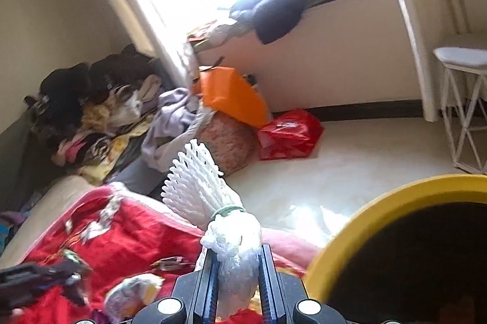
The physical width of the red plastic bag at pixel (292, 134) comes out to 356 millimetres.
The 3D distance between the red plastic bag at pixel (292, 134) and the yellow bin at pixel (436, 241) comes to 1182 millimetres.
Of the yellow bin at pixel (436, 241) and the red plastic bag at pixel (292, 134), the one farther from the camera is the red plastic bag.
